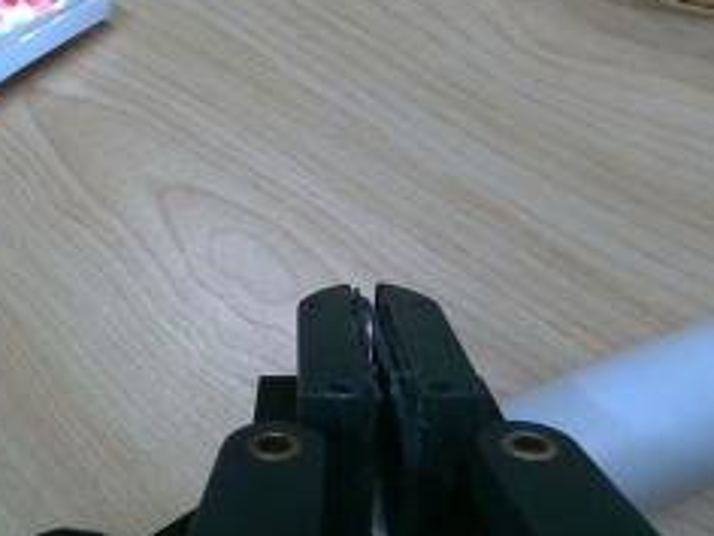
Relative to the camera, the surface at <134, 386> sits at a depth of 132 millimetres.
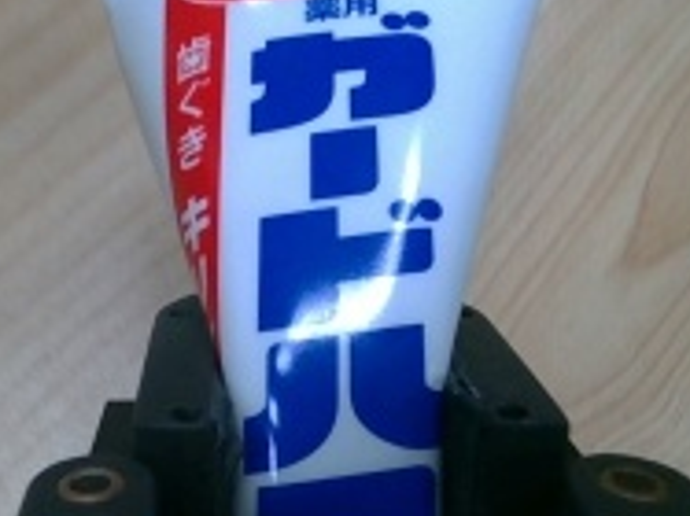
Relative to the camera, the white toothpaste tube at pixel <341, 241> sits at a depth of 84 millimetres.
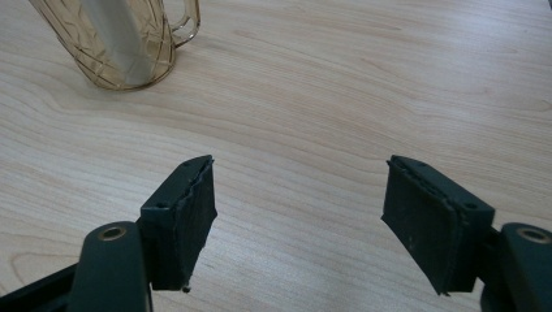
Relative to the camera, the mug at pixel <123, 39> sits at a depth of 186 millimetres.
